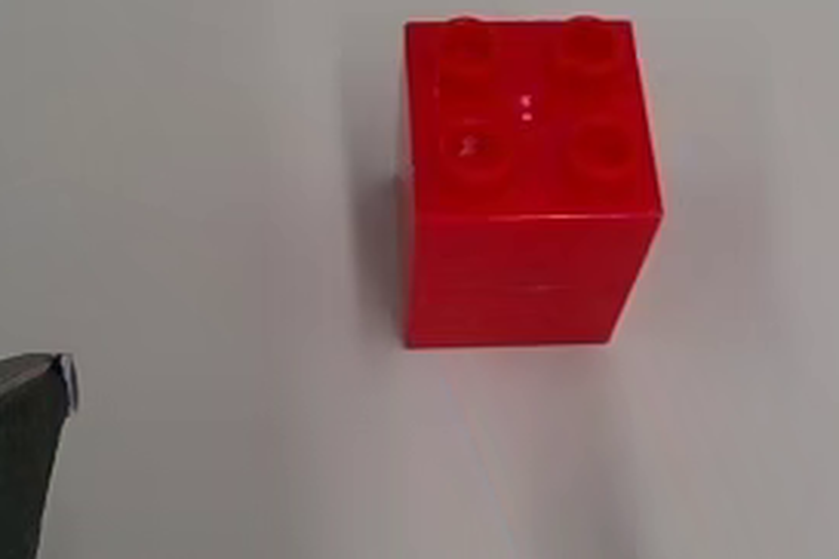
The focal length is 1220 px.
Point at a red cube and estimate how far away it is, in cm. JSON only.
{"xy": [527, 182], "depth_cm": 14.5}
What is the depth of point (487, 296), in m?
0.158
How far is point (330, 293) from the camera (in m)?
0.179
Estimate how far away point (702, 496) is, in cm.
16.5
